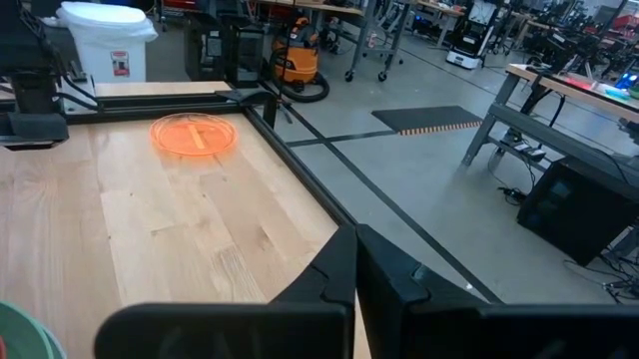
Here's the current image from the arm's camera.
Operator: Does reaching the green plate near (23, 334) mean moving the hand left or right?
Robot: Left
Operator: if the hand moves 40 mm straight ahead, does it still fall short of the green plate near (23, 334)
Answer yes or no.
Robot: Yes
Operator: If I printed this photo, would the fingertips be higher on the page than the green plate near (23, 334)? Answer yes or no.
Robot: Yes
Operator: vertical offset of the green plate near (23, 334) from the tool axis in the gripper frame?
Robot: Down 155 mm
